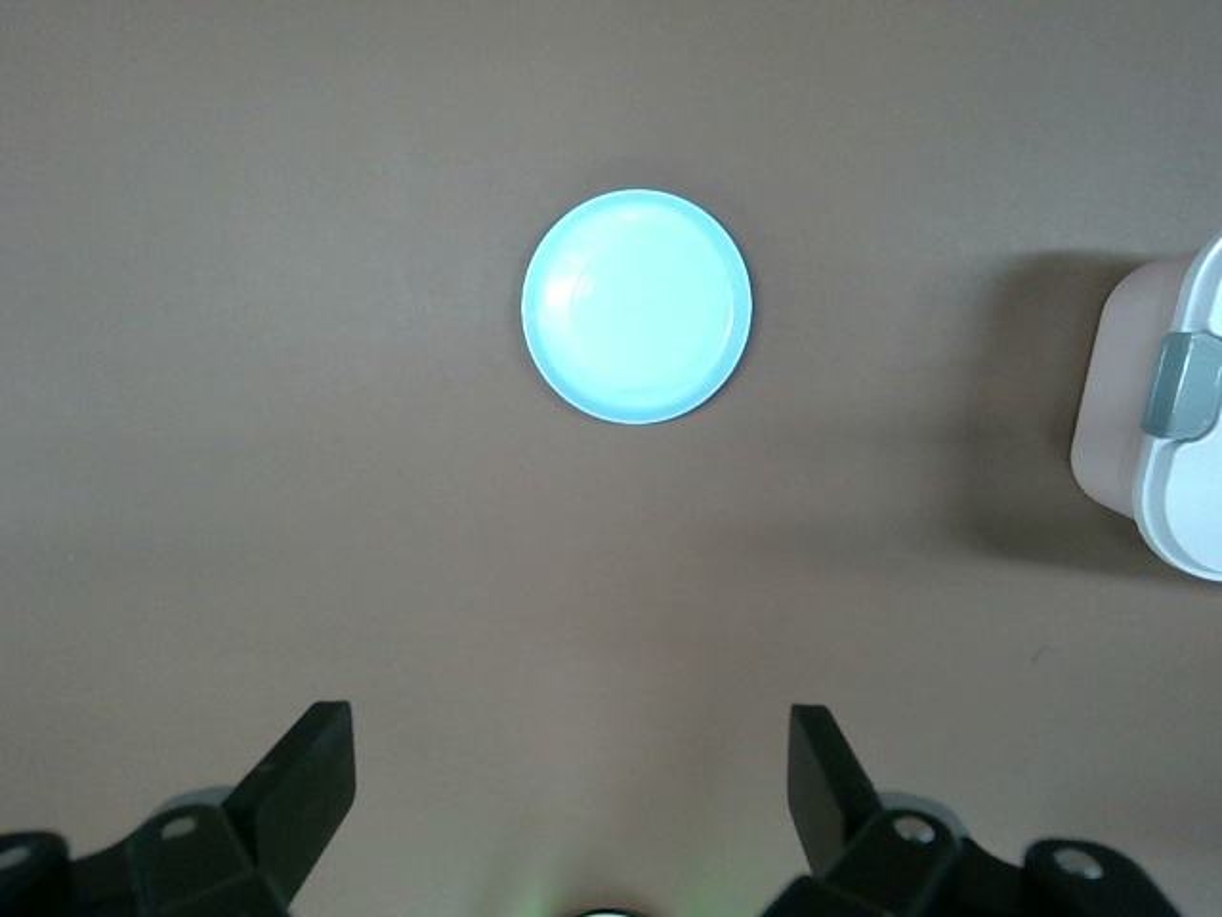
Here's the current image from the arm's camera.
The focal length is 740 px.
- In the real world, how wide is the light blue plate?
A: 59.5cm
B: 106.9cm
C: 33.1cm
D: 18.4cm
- D
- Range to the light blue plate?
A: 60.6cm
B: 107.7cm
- A
